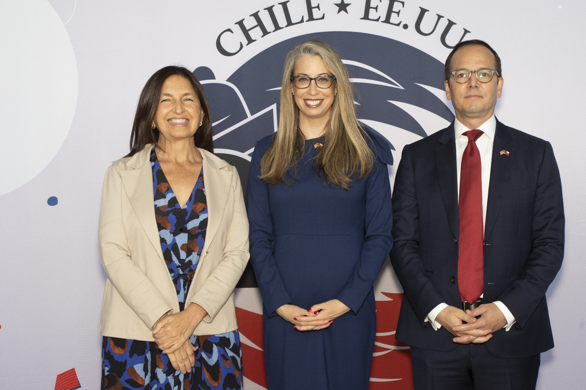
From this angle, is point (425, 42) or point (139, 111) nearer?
point (139, 111)

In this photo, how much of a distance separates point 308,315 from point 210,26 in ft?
6.13

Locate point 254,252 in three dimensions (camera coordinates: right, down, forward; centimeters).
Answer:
(-16, 25, 205)

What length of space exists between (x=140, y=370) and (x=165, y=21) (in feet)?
6.52

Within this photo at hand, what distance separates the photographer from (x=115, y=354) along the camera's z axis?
1935mm

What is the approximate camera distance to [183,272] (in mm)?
2008

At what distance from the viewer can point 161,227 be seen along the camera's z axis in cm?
201

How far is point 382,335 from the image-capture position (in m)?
2.83

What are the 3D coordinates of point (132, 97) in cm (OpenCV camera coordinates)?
(-96, -58, 291)

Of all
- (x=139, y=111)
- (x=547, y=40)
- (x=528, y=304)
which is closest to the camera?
(x=528, y=304)

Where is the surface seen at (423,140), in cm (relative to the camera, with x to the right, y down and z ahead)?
(59, -25, 216)

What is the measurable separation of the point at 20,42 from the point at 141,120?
131cm

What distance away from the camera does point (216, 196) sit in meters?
2.10

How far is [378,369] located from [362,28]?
2.03 m

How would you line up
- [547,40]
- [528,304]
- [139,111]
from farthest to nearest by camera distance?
[547,40] → [139,111] → [528,304]

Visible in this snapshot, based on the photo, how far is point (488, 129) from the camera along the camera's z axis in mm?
2029

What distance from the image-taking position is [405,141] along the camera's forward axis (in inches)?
112

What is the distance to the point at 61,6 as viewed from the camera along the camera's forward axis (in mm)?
2920

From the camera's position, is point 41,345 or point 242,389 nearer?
point 242,389

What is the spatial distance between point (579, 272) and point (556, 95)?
1044 mm

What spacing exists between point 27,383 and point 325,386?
6.43 ft

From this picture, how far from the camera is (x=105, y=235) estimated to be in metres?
1.98

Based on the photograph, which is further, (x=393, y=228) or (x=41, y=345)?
(x=41, y=345)
